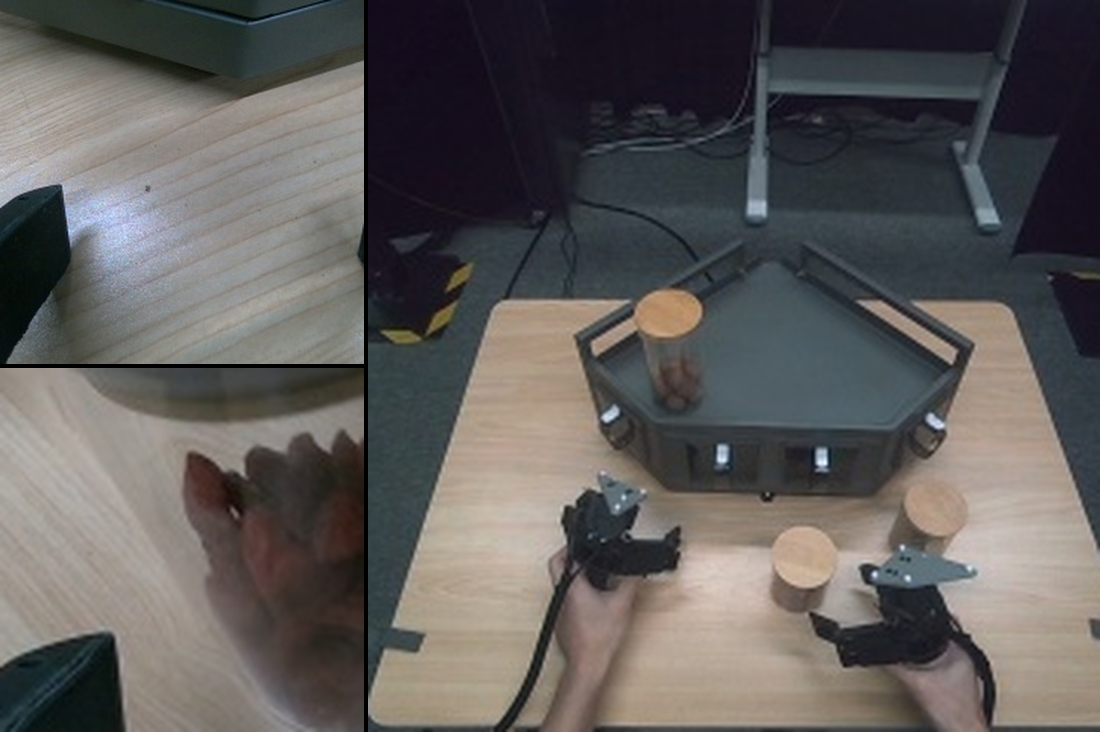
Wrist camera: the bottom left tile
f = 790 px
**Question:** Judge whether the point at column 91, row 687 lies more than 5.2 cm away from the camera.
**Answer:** Yes

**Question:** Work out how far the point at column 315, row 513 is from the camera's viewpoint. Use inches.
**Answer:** About 3.4 in

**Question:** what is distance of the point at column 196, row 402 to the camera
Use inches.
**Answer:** About 2.9 in

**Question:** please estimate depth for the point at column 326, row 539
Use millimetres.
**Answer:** About 89 mm

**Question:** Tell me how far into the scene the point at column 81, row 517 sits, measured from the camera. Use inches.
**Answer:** About 7.3 in

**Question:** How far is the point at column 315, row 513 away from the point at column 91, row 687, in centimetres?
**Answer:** About 2.9 cm

